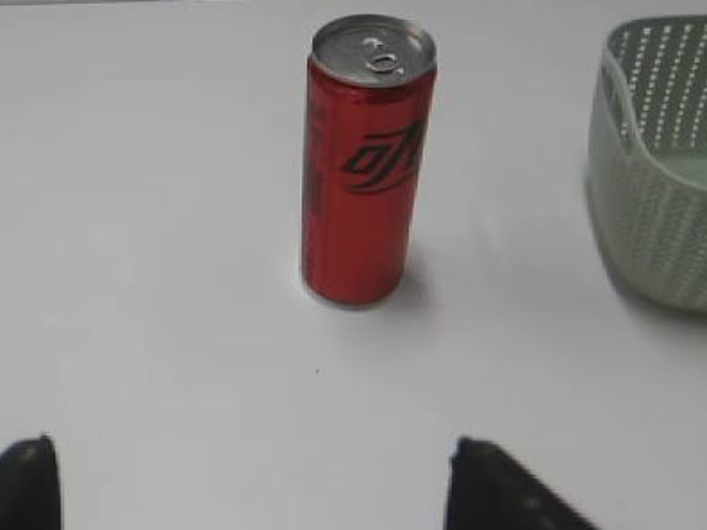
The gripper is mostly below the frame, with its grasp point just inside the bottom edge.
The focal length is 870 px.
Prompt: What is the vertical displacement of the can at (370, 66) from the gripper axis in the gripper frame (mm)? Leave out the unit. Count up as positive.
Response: +25

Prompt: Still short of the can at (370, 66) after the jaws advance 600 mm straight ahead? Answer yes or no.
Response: No

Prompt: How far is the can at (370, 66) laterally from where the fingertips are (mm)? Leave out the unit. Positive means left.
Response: -53

